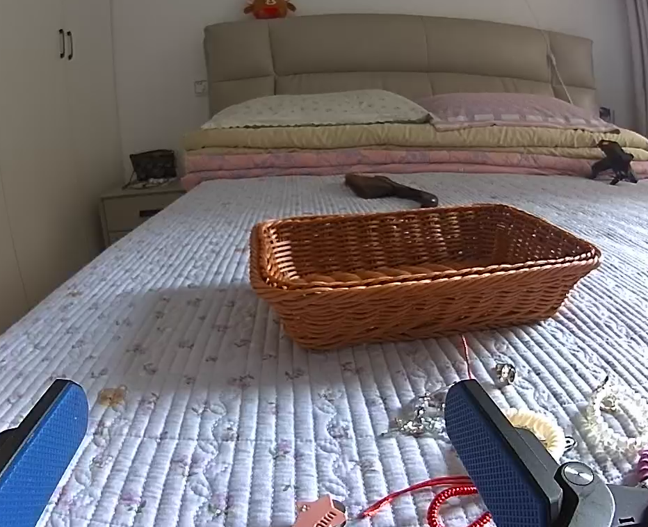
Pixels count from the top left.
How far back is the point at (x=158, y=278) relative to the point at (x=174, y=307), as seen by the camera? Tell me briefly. 0.071m farther.
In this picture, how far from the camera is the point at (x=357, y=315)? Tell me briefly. About 0.288m from the camera.
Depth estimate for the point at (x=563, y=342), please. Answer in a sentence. The point at (x=563, y=342) sits about 0.302m away.
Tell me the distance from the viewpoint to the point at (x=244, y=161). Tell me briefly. Maybe 1.190m.
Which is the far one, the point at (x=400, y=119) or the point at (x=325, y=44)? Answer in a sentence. The point at (x=325, y=44) is the farther one.
